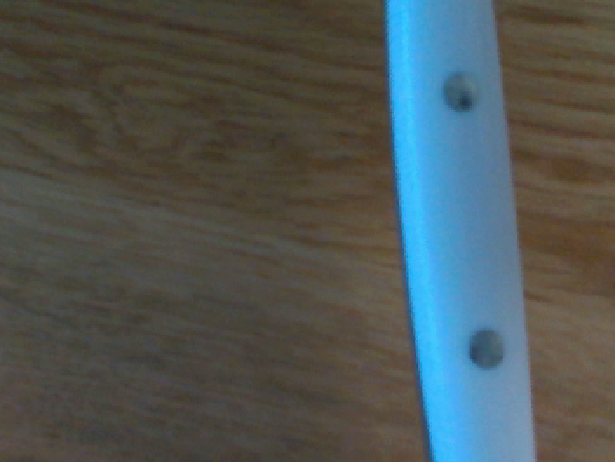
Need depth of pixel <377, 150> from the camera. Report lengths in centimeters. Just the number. 18.8
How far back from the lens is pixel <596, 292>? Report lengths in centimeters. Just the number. 18.4
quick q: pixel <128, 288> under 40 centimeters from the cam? Yes
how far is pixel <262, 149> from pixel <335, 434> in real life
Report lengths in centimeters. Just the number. 5.1
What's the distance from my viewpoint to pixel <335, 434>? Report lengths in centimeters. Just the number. 18.0
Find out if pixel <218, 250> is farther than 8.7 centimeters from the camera Yes
